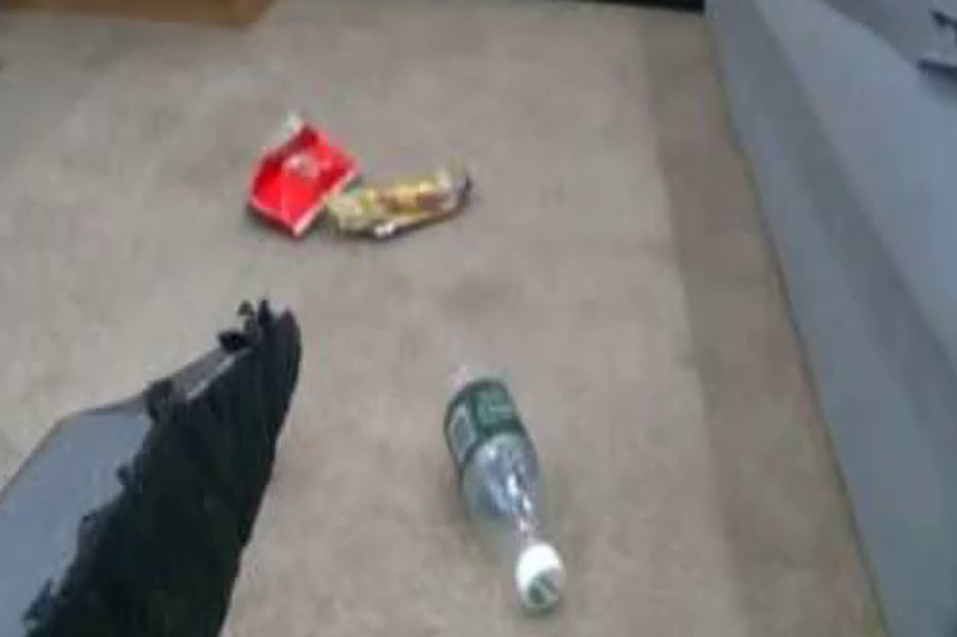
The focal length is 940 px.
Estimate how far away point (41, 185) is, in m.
1.08
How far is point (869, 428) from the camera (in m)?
0.71
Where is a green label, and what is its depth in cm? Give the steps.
Pixel: (480, 416)
Edge pixels: (446, 437), (512, 401)
Span in the image = √((512 - 446)² + (437 - 401)²) = 75 px
Physical span ≈ 5.4 cm
Depth = focal length × physical span / span in the image = 940 × 5.4 / 75 = 67.7 cm
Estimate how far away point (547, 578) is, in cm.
64.1
